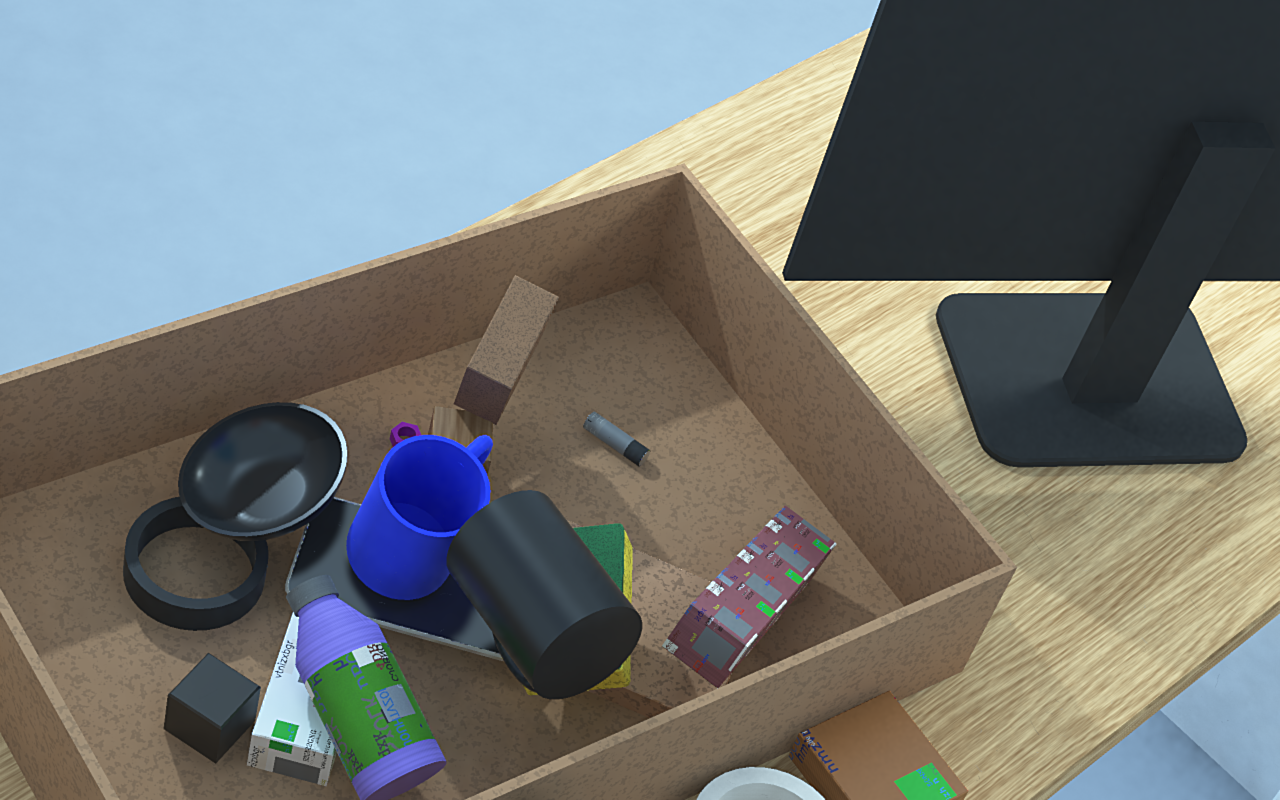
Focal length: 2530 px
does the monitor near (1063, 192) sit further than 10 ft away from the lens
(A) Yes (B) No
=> (B) No
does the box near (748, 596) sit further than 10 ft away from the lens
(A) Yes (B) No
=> (B) No
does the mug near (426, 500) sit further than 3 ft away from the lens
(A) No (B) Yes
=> (B) Yes
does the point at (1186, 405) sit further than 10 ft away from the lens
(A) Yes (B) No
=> (B) No
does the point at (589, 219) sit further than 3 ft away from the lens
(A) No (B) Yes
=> (B) Yes
